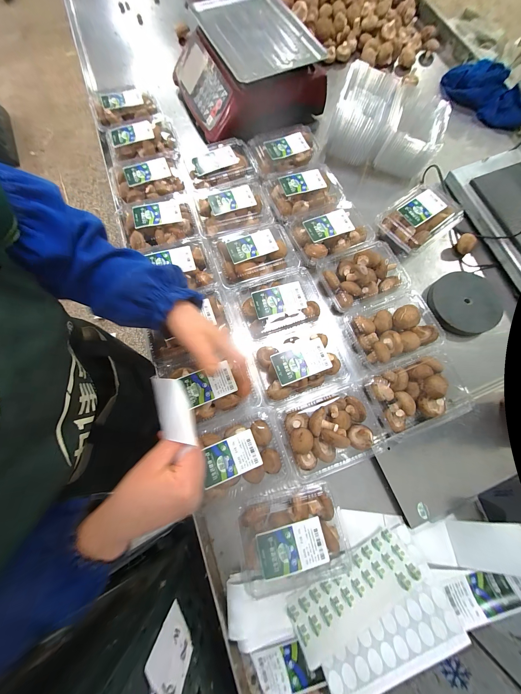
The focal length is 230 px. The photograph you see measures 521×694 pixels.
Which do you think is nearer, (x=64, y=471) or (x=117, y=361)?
(x=64, y=471)

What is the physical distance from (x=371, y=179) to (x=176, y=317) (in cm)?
68.4

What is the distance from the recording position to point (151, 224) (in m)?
0.498

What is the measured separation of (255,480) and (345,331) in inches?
13.55

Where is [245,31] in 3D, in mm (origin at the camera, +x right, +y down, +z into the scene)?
(-41, -842, 612)

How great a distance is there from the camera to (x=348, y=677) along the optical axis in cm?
32.3

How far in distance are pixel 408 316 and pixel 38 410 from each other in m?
0.567

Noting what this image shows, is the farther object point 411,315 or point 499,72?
point 499,72

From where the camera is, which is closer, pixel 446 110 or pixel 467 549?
pixel 467 549

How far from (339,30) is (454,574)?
4.647 ft

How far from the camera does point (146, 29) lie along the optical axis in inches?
33.96

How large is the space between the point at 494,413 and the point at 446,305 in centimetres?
23.5

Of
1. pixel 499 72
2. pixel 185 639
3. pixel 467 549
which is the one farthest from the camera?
pixel 499 72

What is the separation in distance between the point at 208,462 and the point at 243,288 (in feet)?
1.110

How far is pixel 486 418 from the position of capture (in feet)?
1.430

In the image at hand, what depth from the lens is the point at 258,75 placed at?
555mm

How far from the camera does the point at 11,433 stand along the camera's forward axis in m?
0.185

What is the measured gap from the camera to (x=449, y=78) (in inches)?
26.48

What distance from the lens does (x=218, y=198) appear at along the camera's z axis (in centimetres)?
52.2

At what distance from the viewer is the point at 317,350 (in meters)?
0.425

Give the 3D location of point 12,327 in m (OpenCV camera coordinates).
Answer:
(-0.206, -0.016, 0.190)

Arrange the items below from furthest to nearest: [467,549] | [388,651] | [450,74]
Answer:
[450,74] → [467,549] → [388,651]

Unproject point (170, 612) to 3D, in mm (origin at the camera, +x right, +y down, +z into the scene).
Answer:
(-113, 336, 290)
